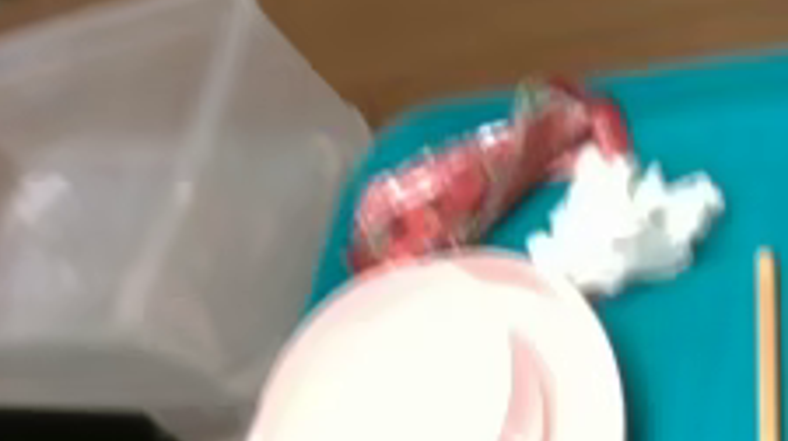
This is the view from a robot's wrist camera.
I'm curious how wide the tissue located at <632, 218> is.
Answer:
Just about 53 mm.
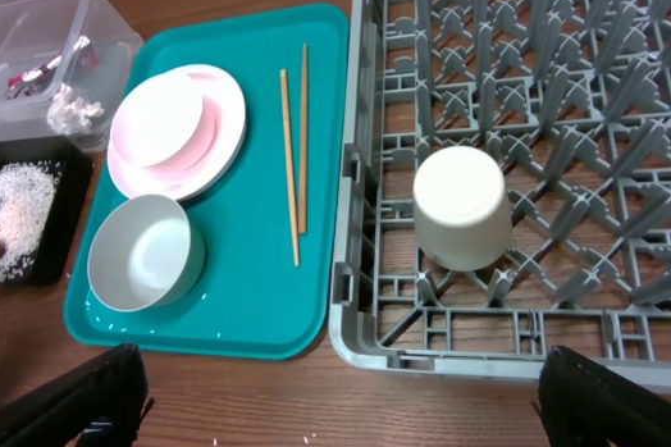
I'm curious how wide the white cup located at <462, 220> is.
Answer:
Just about 59 mm.
